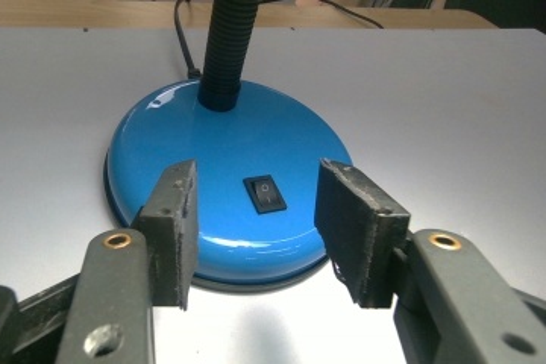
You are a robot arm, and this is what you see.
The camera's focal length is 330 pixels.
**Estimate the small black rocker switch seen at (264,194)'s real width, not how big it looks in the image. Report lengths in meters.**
Around 0.014 m across.

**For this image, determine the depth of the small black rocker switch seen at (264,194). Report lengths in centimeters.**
Around 15.9 cm.

